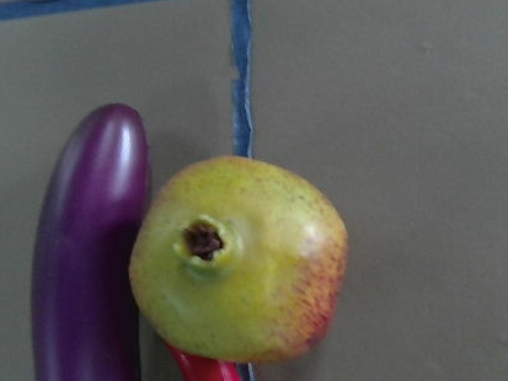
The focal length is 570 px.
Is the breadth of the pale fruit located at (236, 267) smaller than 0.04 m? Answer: No
